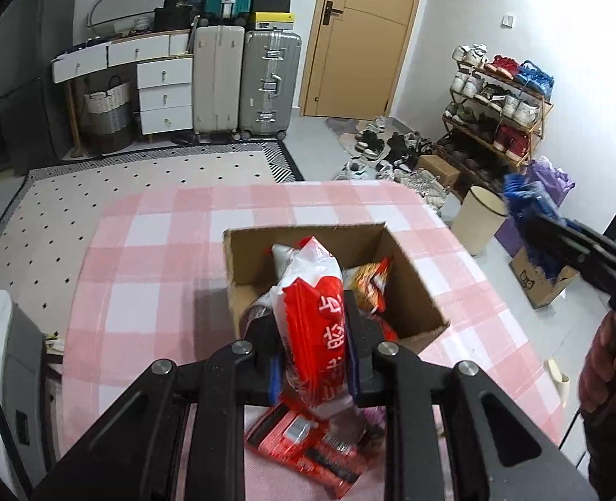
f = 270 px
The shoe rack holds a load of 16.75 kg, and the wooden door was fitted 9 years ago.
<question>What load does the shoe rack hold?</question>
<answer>The shoe rack holds a load of 16.75 kg.</answer>
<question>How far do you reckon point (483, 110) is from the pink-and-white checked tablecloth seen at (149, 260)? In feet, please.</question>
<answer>~8.7 ft</answer>
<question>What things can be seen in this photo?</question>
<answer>There is a checked tablecloth, an open cardboard box, snack packets, black grippers, two suitcases, a shoe rack, a white desk with drawers and a wooden door.</answer>
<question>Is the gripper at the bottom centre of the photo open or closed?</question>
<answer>Partly open, around a packet</answer>
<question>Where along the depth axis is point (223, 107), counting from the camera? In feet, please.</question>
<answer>~6.4 ft</answer>
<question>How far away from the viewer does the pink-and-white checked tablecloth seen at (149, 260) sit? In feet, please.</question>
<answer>~1.4 ft</answer>
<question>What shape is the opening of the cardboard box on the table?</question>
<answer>Roughly rectangular</answer>
